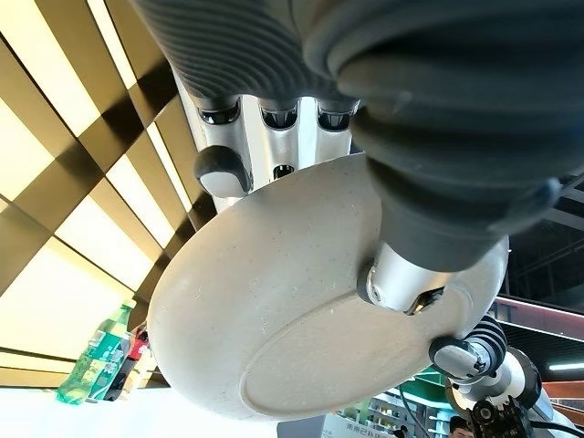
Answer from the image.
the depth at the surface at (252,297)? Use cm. 11.2 cm
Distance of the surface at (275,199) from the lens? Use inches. 4.4 in
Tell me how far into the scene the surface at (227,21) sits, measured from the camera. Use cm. 6.2 cm
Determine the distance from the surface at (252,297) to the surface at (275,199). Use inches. 1.6 in
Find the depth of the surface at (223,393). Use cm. 14.1 cm
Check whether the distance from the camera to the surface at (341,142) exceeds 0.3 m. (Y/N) N
